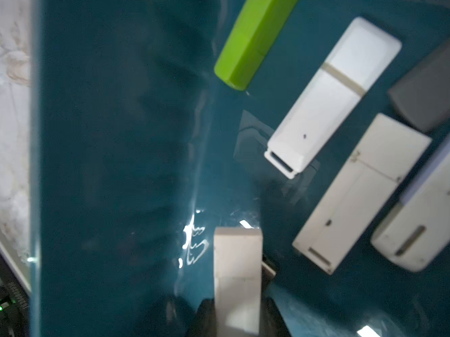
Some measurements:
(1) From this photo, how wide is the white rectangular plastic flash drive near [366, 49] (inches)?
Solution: 0.7 inches.
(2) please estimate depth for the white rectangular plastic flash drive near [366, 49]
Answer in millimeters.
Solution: 75 millimeters.
